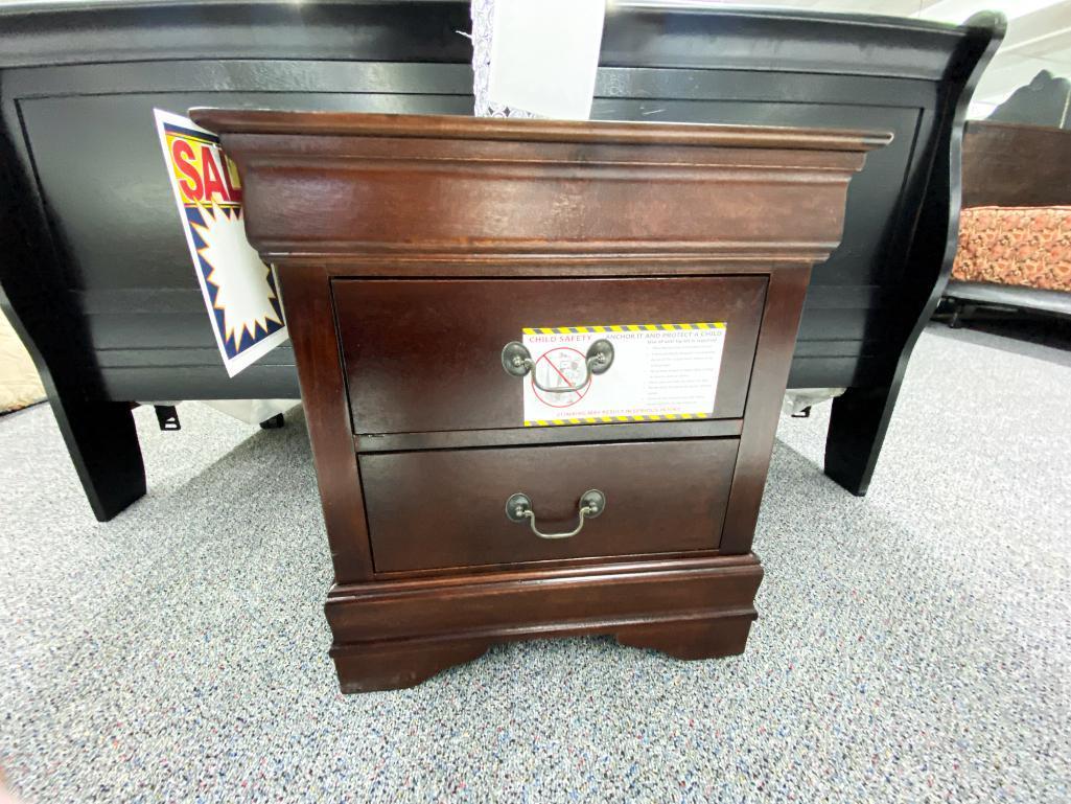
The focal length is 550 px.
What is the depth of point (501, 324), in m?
0.497
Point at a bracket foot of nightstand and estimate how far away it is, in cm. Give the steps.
Pixel: (692, 637)
Endpoints: (617, 640), (750, 630)
Apparent size = sqrt((750 - 617)**2 + (640 - 630)**2) = 133 px
Actual size ~ 15.6 cm
Distance from the camera = focal length * actual size / apparent size = 550 * 15.6 / 133 = 64.5 cm
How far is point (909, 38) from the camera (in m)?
0.695
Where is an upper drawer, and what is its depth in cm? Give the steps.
Pixel: (479, 319)
Endpoints: (344, 361), (762, 308)
Apparent size = sqrt((762 - 344)**2 + (361 - 308)**2) = 421 px
Actual size ~ 38.6 cm
Distance from the camera = focal length * actual size / apparent size = 550 * 38.6 / 421 = 50.4 cm
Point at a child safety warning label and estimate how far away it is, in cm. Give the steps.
Pixel: (623, 373)
Endpoints: (524, 382), (721, 363)
Apparent size = sqrt((721 - 524)**2 + (382 - 363)**2) = 198 px
Actual size ~ 18.9 cm
Distance from the camera = focal length * actual size / apparent size = 550 * 18.9 / 198 = 52.5 cm
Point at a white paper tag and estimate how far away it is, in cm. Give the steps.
Pixel: (219, 245)
Endpoints: (179, 116), (258, 358)
Apparent size = sqrt((258 - 179)**2 + (358 - 116)**2) = 255 px
Actual size ~ 22.5 cm
Distance from the camera = focal length * actual size / apparent size = 550 * 22.5 / 255 = 48.5 cm
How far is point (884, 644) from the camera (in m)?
0.670
